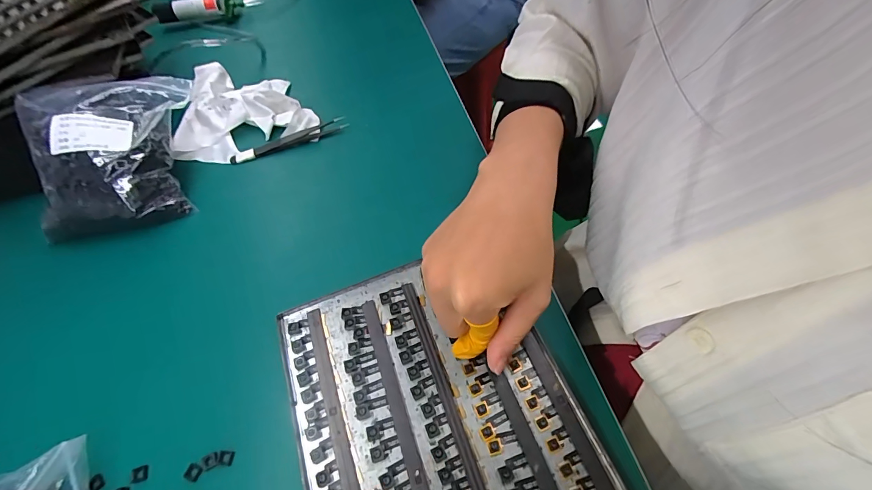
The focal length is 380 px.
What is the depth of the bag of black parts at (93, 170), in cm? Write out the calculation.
Opposite edges: (14, 101), (189, 101)
Physical size parallel to the image plane ≈ 16.9 cm
Size in pixels = 189 − 14 = 175 px
Depth = focal length × physical size ÷ size in pixels = 380 × 16.9 ÷ 175 = 36.7 cm
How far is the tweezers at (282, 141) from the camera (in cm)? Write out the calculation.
Opposite edges: (231, 162), (345, 123)
Physical size parallel to the image plane ≈ 12.9 cm
Size in pixels = √((345 − 231)² + (162 − 123)²) = 120 px
Depth = focal length × physical size ÷ size in pixels = 380 × 12.9 ÷ 120 = 40.9 cm
